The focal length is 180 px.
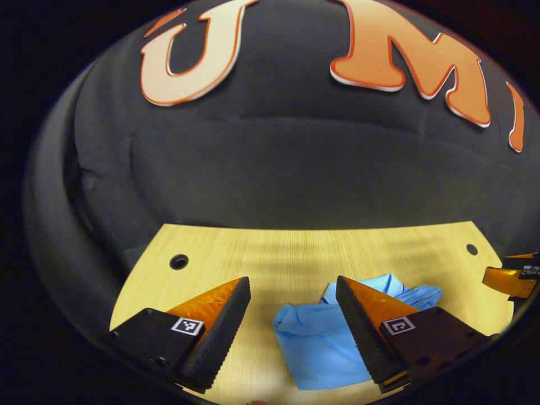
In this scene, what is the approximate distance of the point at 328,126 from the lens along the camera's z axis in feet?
0.902

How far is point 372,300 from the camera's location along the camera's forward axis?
0.089 meters

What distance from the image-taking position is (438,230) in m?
0.375

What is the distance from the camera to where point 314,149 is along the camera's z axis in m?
0.311

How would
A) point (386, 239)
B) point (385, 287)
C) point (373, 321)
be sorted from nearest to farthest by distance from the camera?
point (373, 321) → point (385, 287) → point (386, 239)

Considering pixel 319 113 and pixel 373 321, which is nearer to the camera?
pixel 373 321

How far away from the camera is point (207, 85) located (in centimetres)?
25.0

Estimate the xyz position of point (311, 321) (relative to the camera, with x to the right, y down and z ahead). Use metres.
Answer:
(0.067, 0.244, 0.251)

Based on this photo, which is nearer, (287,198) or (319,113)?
(319,113)

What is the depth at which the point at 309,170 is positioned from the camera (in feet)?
1.125

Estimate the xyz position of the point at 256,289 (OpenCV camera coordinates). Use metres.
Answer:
(-0.032, 0.203, 0.333)

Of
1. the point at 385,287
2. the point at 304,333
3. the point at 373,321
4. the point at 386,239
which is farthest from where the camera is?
the point at 386,239

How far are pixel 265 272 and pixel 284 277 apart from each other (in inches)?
1.68

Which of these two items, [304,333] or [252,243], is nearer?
[304,333]

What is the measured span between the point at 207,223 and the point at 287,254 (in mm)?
249

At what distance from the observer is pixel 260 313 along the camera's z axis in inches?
11.19

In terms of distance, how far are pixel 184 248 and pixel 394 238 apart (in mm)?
572

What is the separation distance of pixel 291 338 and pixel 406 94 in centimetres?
53.6

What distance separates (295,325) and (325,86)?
18.48 inches

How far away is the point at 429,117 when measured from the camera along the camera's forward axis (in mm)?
204

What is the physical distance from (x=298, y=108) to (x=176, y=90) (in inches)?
9.88

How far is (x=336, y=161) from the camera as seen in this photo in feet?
1.048

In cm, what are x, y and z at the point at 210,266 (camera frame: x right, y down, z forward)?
(-14.5, 17.0, 38.8)
